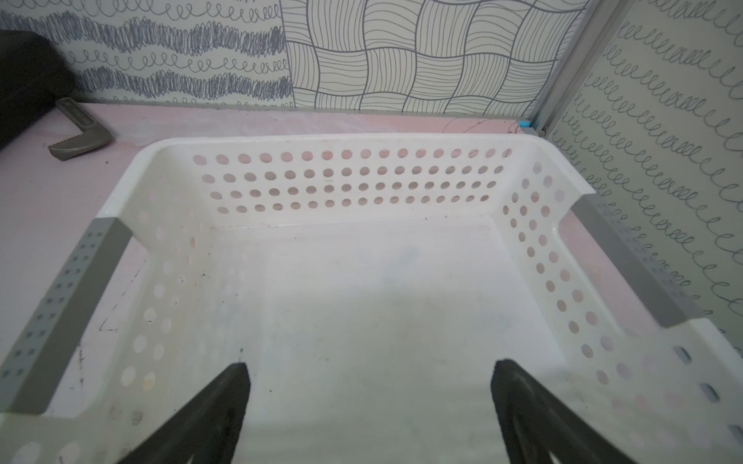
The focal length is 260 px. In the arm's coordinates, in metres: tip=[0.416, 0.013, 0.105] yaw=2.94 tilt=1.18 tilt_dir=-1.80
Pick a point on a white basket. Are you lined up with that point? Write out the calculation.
White basket: at (367, 263)
Where the gripper would land if it went straight down: (357, 414)
Offset right in the picture ≈ 0.005 m
Offset up in the picture ≈ 0.101 m
Picture right, in the arm's axes = (cos(yaw), sin(yaw)) = (cos(2.94), sin(2.94)) = (-0.980, 0.200)
Picture up, in the arm's axes = (-sin(yaw), cos(yaw)) = (-0.200, -0.980)
Move = offset right × picture right + offset up × picture up = 0.005 × (-0.980, 0.200) + 0.101 × (-0.200, -0.980) = (-0.025, -0.098) m
Goal = tip + move = (0.416, 0.013) + (-0.025, -0.098) = (0.391, -0.085) m
Length of the move = √((-0.025)² + (-0.098)²) = 0.101 m
Lined up (within 0.02 m)? 0.101 ≥ 0.02, so no
